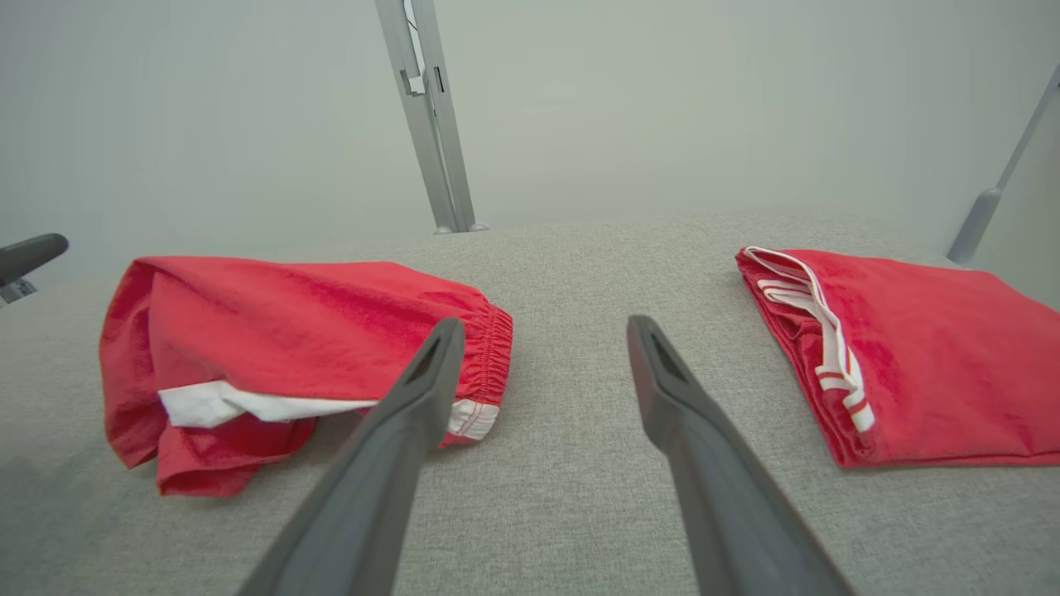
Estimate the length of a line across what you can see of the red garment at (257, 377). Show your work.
Actual size ≈ 21.2 cm
Edge pixels: (102, 373), (504, 385)
Size in the image = √((504 − 102)² + (385 − 373)²) = 402 px
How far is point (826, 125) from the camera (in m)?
0.646
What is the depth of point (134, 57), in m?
0.608
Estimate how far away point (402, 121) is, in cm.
66.0
